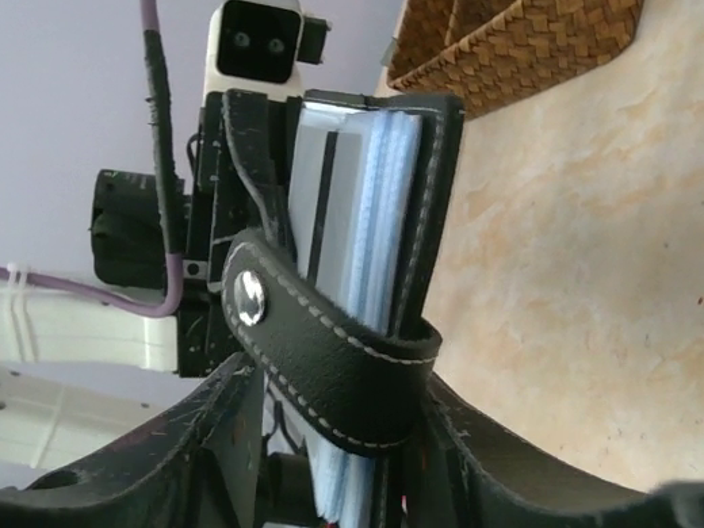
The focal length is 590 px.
Operator: Range to pixel x=695, y=259 (centimeters)? Answer in JSON.
Robot: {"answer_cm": 27.9}
Operator: For my depth test, please say which of pixel x=408, y=153 and pixel x=535, y=140 is the farther object. Answer in JSON.
Robot: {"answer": "pixel x=535, y=140"}
Operator: Give me the direct distance from pixel x=99, y=287 to pixel x=548, y=76. (in centimeters) Answer in JSON.
Robot: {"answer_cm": 33.3}
Operator: dist pixel x=535, y=140 to pixel x=129, y=299 (centimeters)? Answer in JSON.
Robot: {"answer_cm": 29.9}
Operator: Could you estimate how far pixel x=129, y=299 is from the camera (centimeters)? Answer in JSON.
Robot: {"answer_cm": 37.2}
